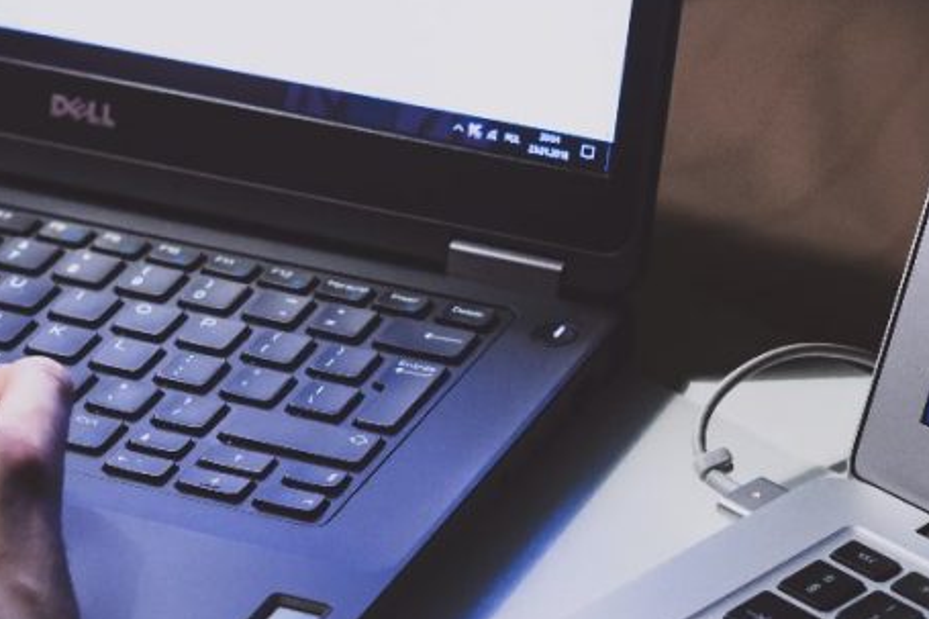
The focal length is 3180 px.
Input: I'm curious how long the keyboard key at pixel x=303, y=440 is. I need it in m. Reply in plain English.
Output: It's about 0.042 m long.
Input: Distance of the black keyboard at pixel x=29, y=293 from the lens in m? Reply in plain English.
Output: The depth is 0.912 m.
